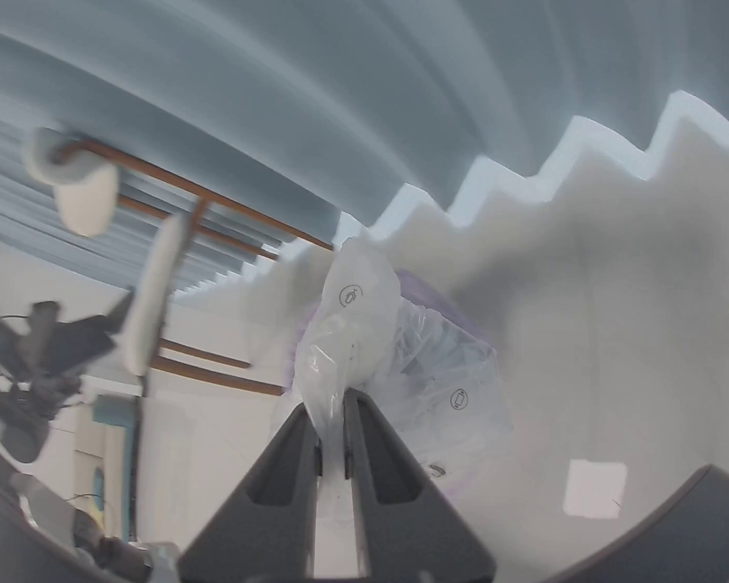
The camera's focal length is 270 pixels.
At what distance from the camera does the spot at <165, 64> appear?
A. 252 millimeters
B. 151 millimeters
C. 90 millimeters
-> A
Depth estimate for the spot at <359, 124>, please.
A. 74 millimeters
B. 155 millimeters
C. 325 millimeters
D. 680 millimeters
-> C
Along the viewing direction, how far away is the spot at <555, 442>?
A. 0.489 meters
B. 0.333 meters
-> B
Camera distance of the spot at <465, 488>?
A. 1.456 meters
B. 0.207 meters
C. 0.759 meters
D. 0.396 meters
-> D
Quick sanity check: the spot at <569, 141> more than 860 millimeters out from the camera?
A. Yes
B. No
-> B
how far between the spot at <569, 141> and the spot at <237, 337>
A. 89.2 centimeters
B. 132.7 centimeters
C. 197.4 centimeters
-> B
